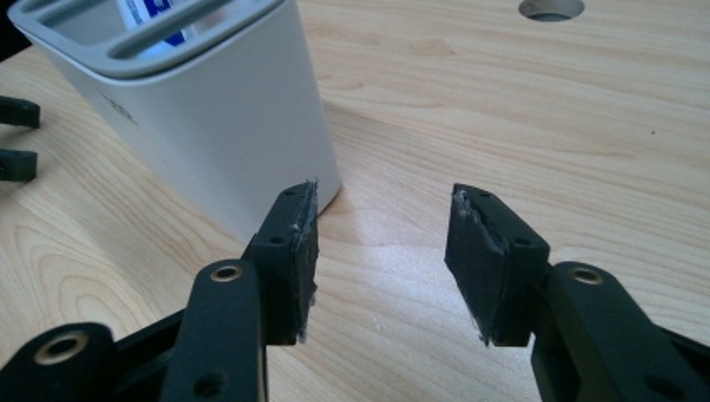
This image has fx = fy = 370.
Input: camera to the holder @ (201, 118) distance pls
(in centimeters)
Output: Approximately 12 centimeters.
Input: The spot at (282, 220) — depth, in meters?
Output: Maybe 0.09 meters.
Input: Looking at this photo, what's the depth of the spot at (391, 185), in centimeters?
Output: It's 21 centimeters away.
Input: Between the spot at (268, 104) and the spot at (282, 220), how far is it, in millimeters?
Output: approx 71 millimeters
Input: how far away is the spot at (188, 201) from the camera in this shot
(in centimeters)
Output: Somewhere near 23 centimeters.
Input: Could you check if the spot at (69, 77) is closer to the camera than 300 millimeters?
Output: yes
